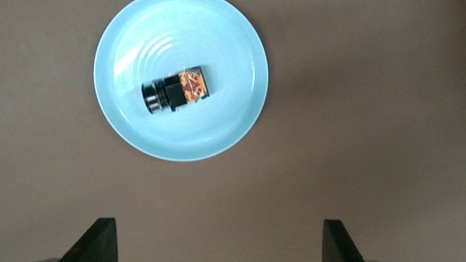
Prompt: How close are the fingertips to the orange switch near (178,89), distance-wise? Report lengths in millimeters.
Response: 225

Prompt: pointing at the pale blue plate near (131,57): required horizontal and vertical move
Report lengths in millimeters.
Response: left: 110, up: 96

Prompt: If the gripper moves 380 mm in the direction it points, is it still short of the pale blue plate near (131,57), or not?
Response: Nope.

